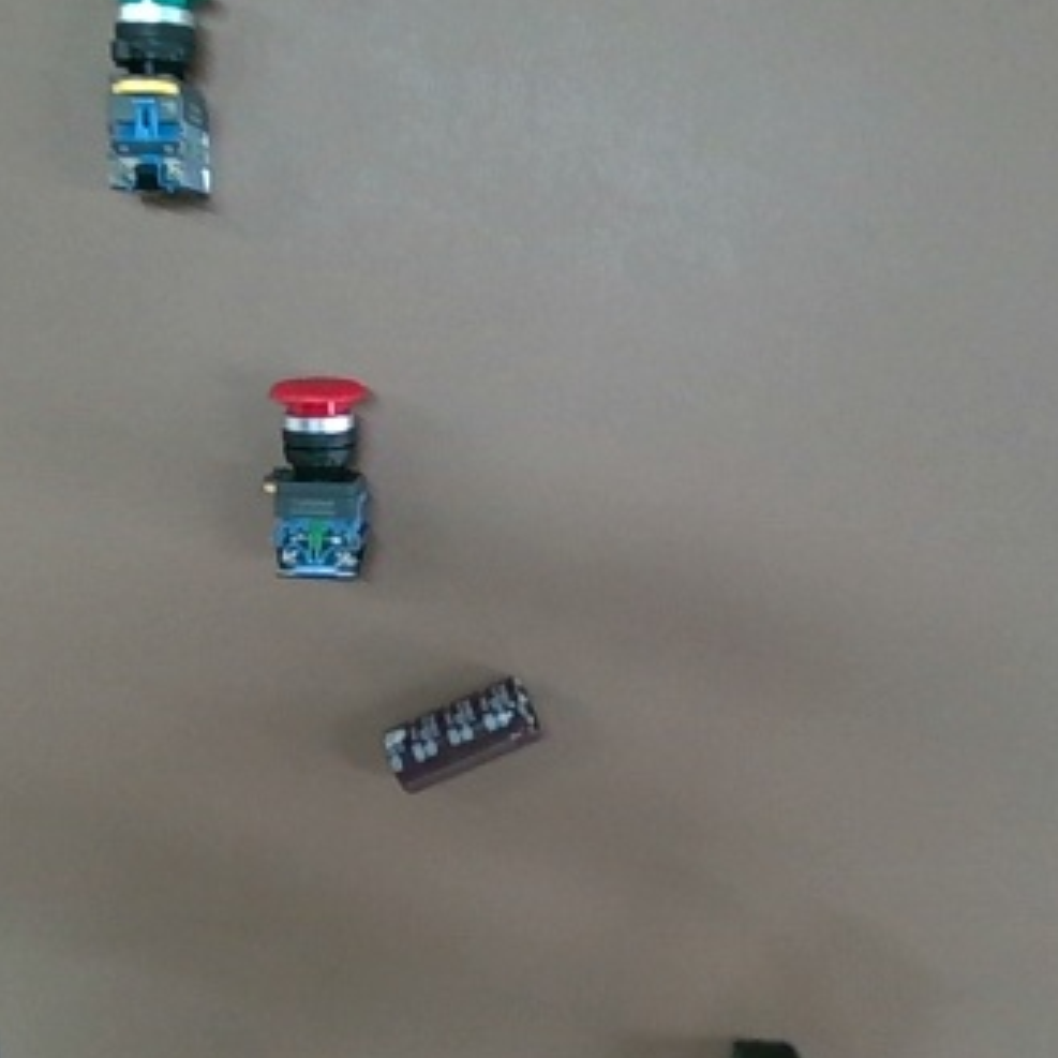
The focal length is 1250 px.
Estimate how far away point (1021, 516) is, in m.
0.511
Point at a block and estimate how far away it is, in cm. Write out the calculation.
Location: (464, 731)
Edge pixels: (387, 764), (532, 703)
Apparent size = √((532 − 387)² + (764 − 703)²) = 157 px
Physical size ≈ 6.7 cm
Distance from the camera = focal length × physical size / apparent size = 1250 × 6.7 / 157 = 53.3 cm
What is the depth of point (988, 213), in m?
0.482
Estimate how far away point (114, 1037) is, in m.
0.598
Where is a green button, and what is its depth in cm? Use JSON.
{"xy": [152, 82], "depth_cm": 45.3}
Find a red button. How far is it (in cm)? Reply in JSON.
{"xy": [319, 474], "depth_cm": 50.1}
